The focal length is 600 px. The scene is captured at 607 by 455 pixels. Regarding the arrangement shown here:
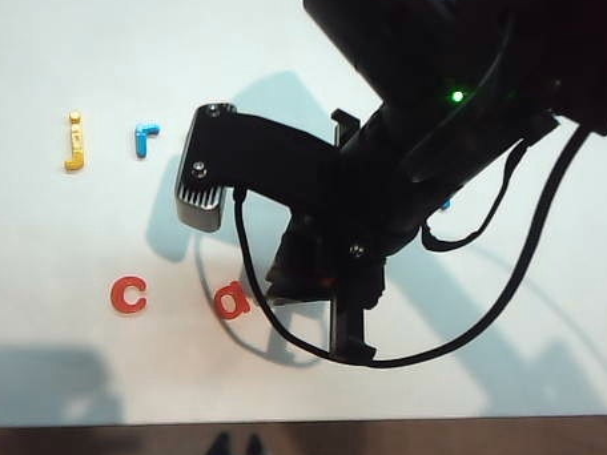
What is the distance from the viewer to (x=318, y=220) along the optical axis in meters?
0.308

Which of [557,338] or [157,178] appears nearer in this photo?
[157,178]

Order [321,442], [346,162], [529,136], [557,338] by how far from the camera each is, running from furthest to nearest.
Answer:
[321,442]
[557,338]
[346,162]
[529,136]

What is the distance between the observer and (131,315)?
1.297 ft

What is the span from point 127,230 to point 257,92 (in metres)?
0.149

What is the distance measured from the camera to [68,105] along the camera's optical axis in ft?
1.399

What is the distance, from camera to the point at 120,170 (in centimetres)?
42.2

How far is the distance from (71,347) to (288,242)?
16.4 cm

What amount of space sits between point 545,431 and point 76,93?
44.53 inches

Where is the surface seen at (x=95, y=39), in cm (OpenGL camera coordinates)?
(-15.5, 14.0, -44.7)

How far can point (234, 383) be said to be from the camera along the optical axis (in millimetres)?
400

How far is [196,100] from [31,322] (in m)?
0.194

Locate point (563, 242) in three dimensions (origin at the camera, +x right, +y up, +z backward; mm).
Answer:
(214, -12, -502)

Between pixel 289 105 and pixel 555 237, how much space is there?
0.799 feet

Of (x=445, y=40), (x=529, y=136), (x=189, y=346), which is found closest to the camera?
(x=445, y=40)

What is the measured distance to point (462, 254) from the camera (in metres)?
0.473

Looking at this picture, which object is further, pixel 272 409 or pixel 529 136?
pixel 272 409

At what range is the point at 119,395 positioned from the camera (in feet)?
1.246

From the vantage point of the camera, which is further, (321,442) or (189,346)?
(321,442)

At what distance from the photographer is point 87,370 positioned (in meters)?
0.379

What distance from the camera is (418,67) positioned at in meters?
0.252

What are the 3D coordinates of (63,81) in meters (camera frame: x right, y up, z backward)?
(-0.172, 0.104, -0.430)

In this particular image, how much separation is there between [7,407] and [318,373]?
195mm
